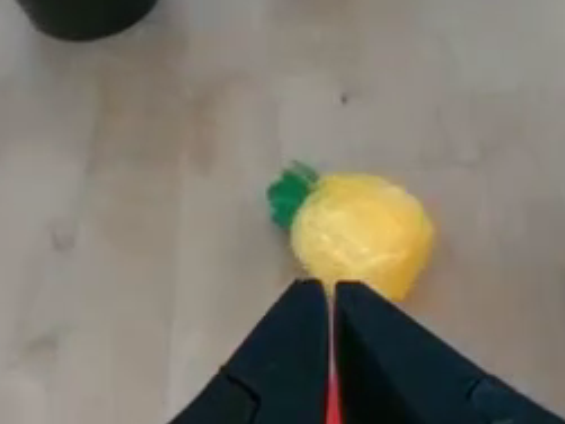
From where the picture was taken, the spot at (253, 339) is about 84 millimeters away.
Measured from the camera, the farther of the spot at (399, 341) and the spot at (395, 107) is the spot at (395, 107).
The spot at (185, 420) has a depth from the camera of 66 millimeters.
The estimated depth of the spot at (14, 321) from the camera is 303 millimeters.
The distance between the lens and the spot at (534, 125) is 347 millimeters.
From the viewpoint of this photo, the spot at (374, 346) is 83 millimeters away.
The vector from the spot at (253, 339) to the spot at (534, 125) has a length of 295 millimeters.
